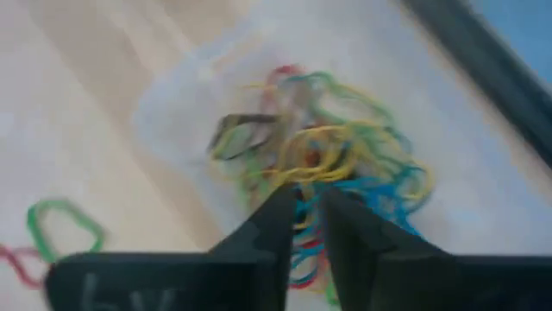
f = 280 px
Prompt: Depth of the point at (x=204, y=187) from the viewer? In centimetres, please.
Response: Roughly 22.3 cm.

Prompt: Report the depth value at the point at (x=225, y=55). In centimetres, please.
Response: Roughly 22.6 cm.

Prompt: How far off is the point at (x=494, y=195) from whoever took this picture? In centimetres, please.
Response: Roughly 20.1 cm.

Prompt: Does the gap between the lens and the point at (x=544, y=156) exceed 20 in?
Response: No.

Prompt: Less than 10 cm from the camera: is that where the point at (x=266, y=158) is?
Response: No.

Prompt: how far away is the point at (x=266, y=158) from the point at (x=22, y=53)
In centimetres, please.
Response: Roughly 23.5 cm.

